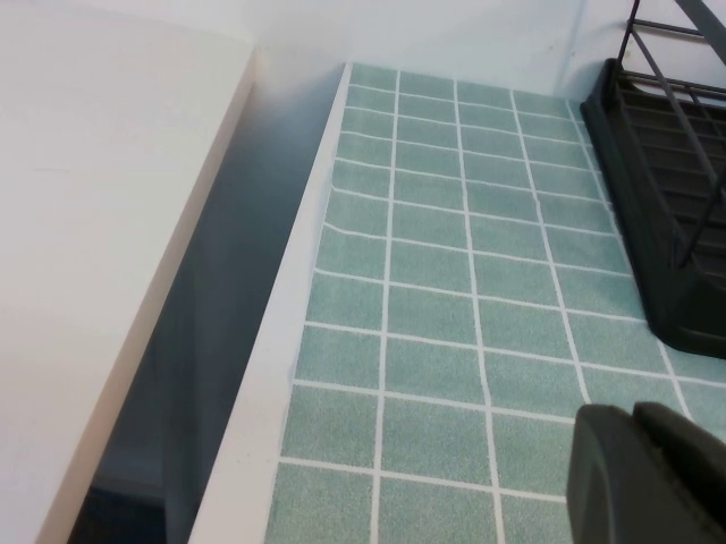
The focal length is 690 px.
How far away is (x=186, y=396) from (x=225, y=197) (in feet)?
0.935

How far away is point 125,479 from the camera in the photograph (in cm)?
97.4

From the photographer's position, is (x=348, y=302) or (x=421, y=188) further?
(x=421, y=188)

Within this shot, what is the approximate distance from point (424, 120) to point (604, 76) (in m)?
0.158

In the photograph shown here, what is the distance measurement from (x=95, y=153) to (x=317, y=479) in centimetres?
27.0

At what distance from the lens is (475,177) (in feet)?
1.671

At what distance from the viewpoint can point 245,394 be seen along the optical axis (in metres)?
0.329

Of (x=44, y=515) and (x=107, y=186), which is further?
(x=107, y=186)

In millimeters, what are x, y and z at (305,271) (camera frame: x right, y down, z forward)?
(-35, -4, 403)

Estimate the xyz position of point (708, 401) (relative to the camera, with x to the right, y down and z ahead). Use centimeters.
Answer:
(18.2, 6.5, 36.9)

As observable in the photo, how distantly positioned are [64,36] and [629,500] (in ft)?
1.960

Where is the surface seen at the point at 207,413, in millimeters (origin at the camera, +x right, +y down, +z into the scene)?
(-204, 173, 891)

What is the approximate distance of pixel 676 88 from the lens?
0.600 meters

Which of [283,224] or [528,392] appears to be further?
[283,224]

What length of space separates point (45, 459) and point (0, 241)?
5.74 inches

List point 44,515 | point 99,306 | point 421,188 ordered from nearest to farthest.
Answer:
point 44,515 < point 99,306 < point 421,188

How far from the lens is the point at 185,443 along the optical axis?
89.5 centimetres

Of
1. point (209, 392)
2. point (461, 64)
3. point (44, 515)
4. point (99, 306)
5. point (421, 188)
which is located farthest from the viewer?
point (209, 392)

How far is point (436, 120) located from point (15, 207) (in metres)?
0.322

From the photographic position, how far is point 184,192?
1.417 feet

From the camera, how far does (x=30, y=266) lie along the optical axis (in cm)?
36.4

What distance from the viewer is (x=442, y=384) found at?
0.352m

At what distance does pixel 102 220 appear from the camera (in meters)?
0.398
